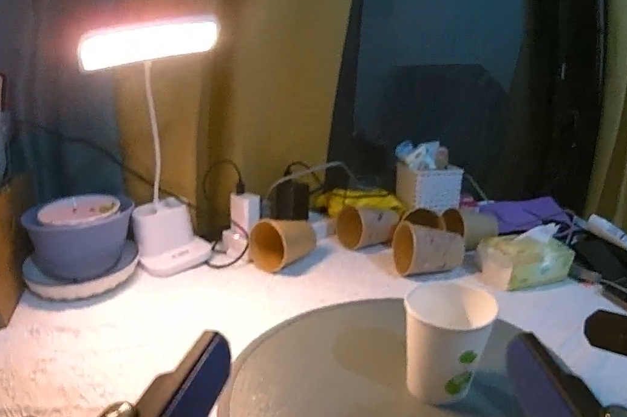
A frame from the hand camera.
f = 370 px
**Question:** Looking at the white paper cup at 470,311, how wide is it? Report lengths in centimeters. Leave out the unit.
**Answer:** 5.8

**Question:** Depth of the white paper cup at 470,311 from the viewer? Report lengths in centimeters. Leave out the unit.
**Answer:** 29.2

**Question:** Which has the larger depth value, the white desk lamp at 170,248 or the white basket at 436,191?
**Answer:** white basket

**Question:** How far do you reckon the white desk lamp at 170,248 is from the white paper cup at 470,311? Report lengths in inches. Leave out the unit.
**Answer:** 16.1

